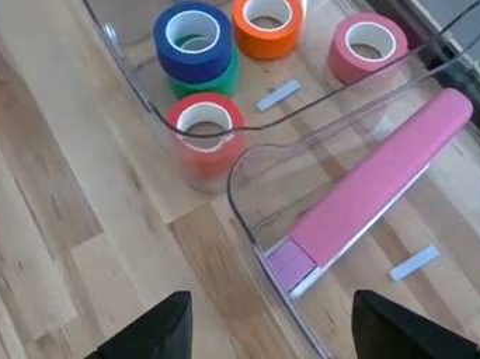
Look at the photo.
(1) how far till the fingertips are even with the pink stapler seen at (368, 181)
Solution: Roughly 19.2 centimeters ahead of the tips.
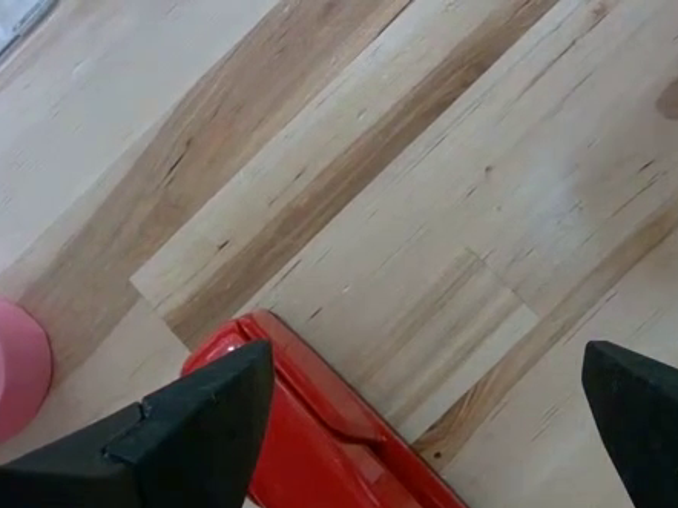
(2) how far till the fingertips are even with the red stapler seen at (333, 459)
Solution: Roughly 2.6 centimeters ahead of the tips.
